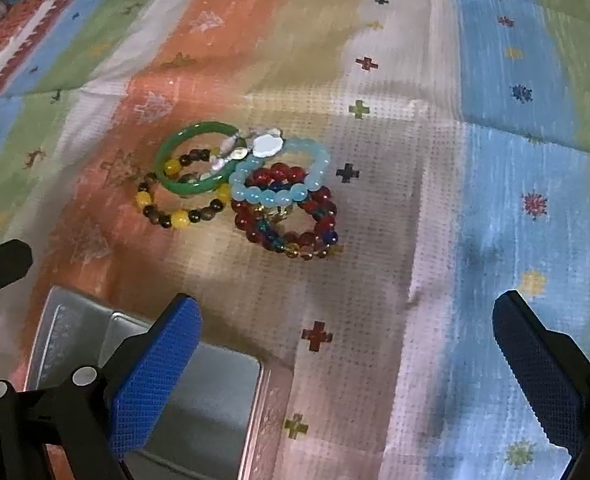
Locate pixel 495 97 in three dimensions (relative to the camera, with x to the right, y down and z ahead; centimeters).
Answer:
(16.8, -11.9, 26.3)

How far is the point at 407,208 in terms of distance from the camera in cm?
24.0

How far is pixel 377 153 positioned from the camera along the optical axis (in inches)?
10.11

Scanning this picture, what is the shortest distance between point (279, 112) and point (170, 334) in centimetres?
22.8

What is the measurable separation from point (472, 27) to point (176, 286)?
0.361 meters

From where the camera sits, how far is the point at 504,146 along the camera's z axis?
9.31 inches

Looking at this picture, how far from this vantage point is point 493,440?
17.6 centimetres

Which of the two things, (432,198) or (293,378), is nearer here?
(293,378)

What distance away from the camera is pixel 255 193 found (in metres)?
0.248

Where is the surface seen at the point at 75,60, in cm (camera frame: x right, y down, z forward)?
(-29.0, -21.1, 36.8)

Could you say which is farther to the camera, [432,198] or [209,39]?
[209,39]

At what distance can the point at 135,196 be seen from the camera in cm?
27.9

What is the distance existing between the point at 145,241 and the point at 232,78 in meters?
0.160

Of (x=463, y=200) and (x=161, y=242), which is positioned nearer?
(x=463, y=200)

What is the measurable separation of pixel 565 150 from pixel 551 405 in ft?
0.824

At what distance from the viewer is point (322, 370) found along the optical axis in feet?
0.698

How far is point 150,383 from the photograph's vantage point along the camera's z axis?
3.34 inches
